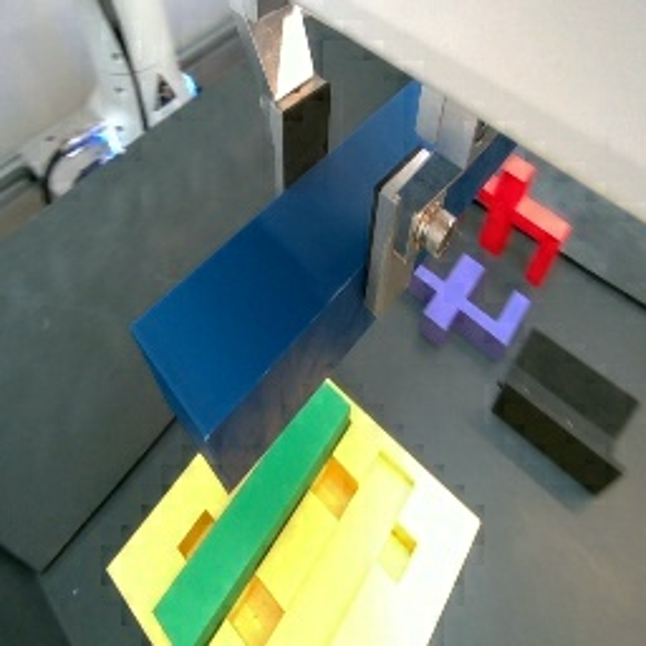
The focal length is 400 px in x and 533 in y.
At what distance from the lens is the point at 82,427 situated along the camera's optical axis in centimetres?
39.2

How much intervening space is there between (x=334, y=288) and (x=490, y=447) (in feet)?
1.205

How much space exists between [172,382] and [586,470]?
43.8 cm

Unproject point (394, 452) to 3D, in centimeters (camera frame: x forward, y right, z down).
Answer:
(37.6, 7.6, 9.1)

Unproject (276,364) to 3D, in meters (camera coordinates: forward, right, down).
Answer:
(0.125, -0.012, 0.009)

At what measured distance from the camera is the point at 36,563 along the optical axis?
1.220 feet

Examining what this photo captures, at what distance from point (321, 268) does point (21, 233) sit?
358mm

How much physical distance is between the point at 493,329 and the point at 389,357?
12.4 cm

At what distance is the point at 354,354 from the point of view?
1.615 feet

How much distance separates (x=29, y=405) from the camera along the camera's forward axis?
0.367m

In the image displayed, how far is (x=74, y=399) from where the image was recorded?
1.275 feet

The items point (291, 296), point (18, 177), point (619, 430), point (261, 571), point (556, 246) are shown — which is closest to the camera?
point (291, 296)

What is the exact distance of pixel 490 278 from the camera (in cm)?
54.3

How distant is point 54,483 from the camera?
0.379 m

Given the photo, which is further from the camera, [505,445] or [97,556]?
[505,445]

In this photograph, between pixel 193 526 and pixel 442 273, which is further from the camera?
pixel 442 273

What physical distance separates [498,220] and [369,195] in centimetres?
44.6

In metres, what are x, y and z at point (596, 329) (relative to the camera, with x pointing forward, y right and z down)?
(0.502, 0.361, 0.003)

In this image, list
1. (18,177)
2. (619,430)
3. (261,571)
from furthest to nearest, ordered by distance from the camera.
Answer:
(18,177) > (619,430) > (261,571)

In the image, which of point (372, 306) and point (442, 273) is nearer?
point (372, 306)

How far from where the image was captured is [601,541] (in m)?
0.388

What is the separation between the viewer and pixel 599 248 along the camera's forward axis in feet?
1.746

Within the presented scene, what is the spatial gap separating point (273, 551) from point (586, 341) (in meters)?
0.429
